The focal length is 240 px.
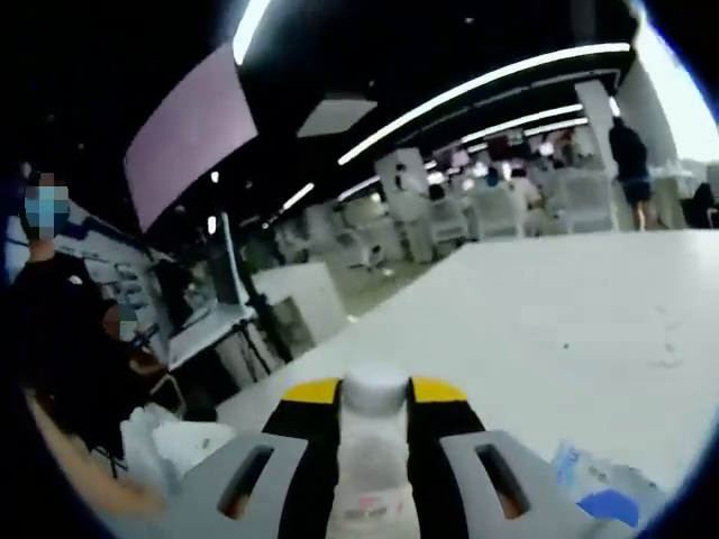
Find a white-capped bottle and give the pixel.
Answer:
(373, 432)

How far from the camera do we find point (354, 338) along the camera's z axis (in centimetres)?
55.9

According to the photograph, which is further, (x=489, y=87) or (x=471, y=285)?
(x=489, y=87)

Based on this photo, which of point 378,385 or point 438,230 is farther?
point 438,230

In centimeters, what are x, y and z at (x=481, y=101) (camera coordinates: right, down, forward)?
(222.1, -346.0, 346.8)

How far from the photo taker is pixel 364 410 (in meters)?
0.098

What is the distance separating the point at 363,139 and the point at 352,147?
0.342m

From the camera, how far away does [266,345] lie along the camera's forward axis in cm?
170.8

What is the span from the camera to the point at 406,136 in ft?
15.205

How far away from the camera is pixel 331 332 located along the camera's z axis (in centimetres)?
209.4

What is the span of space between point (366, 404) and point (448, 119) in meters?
5.554

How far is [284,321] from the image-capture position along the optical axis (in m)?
1.974

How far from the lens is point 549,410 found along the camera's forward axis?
0.606 feet

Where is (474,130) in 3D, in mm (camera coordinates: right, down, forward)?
(2207, -3040, 4048)

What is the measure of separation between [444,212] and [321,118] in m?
2.043

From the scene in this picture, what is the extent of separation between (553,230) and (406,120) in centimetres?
314.5

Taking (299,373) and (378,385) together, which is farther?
(299,373)

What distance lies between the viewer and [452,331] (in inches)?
17.21
